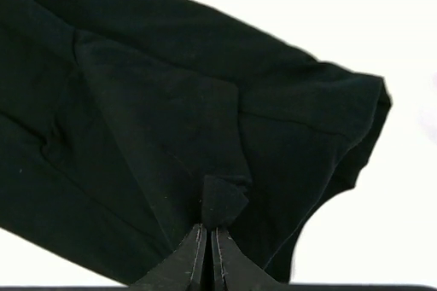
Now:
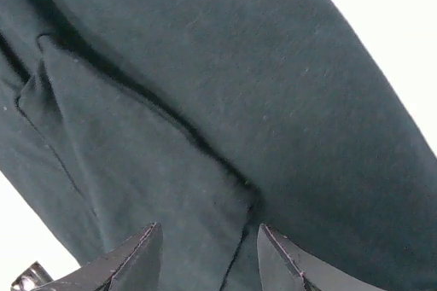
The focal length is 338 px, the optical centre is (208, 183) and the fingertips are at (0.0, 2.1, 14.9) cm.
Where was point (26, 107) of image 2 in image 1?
[50, 149]
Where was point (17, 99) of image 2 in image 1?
[41, 148]
